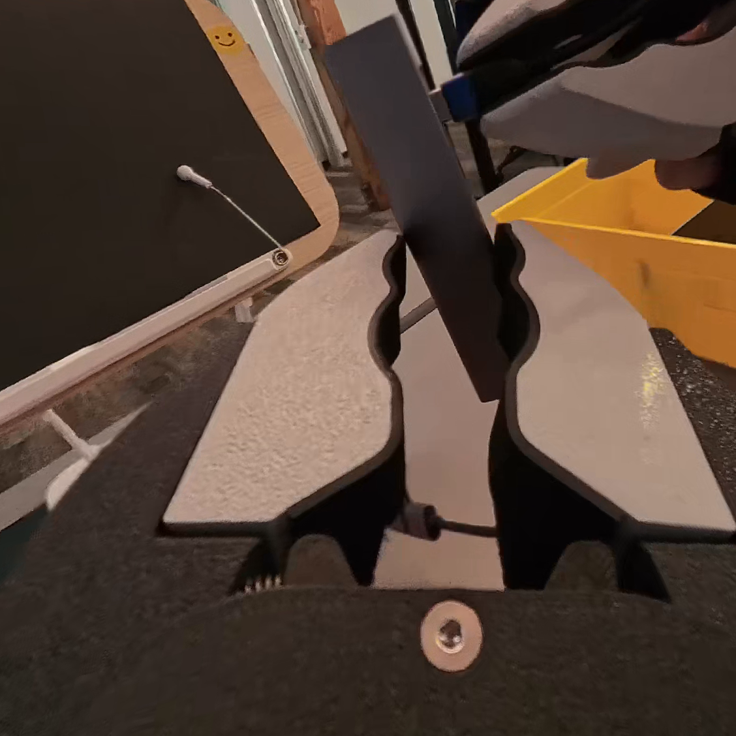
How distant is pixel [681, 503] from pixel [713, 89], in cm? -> 9.7 centimetres
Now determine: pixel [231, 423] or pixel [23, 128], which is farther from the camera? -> pixel [23, 128]
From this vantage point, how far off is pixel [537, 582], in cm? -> 26.9 centimetres
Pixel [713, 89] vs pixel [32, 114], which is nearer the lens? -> pixel [713, 89]
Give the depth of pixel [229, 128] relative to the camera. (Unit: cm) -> 39.8 centimetres
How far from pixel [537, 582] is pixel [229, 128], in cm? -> 36.7 centimetres
